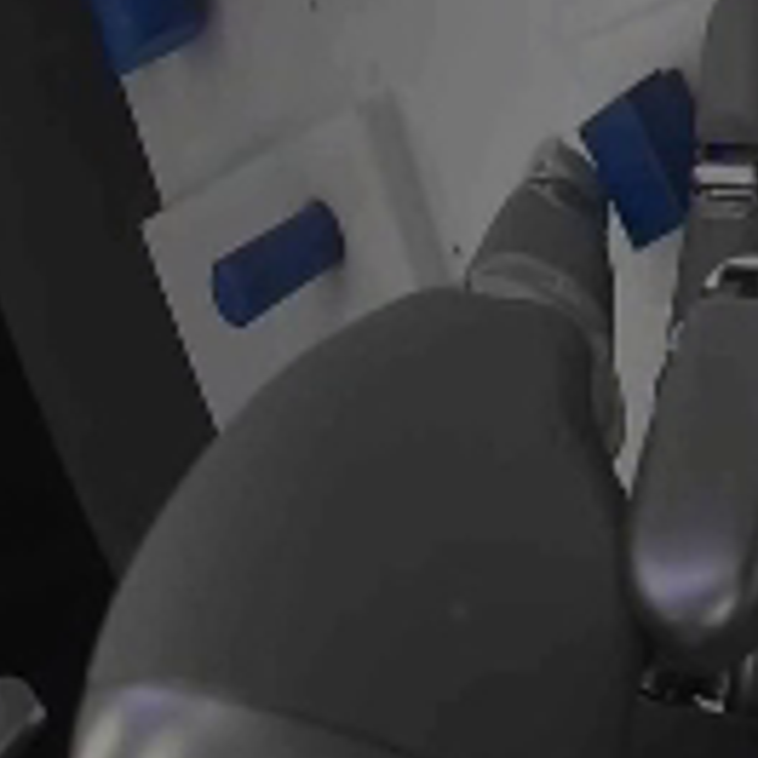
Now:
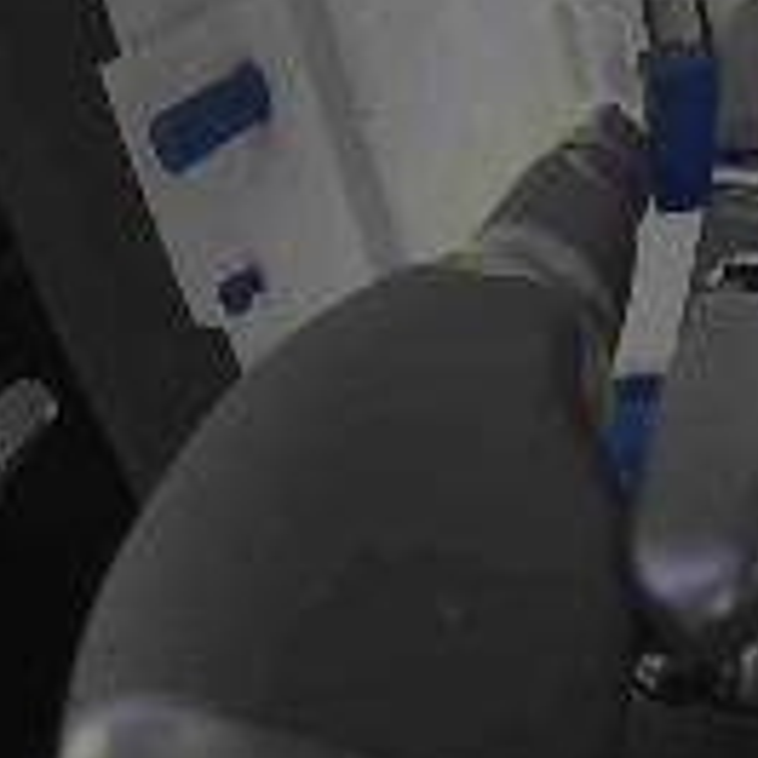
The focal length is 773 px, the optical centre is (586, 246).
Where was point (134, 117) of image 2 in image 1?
[184, 271]
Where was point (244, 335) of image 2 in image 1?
hidden
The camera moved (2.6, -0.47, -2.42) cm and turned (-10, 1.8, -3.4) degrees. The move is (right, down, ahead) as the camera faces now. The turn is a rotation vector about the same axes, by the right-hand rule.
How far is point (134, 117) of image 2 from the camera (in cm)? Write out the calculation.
Match in image 1: (184, 271)
Lens distortion: too large to triangulate
Depth by eye ≈ 29.0 cm
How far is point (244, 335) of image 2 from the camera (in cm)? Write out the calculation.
Match in image 1: hidden, so can't triangulate
Depth by eye ≈ 30.5 cm
